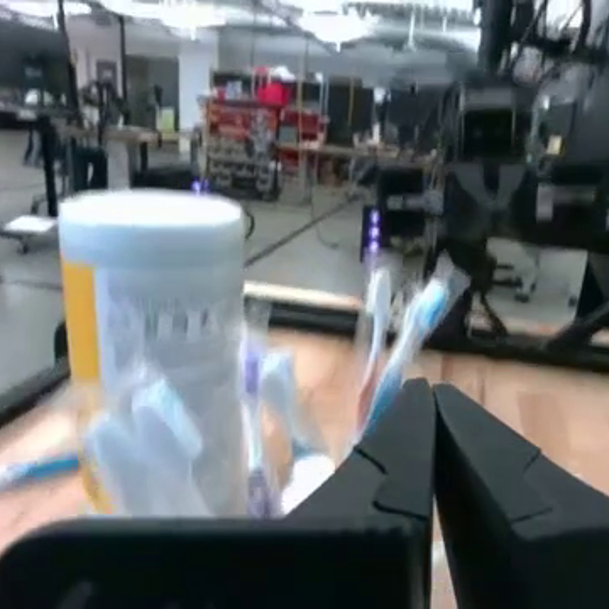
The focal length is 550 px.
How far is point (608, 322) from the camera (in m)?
0.675
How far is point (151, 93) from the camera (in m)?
4.740
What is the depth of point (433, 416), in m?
0.089
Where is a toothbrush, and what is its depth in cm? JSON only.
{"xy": [427, 310], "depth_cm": 35.9}
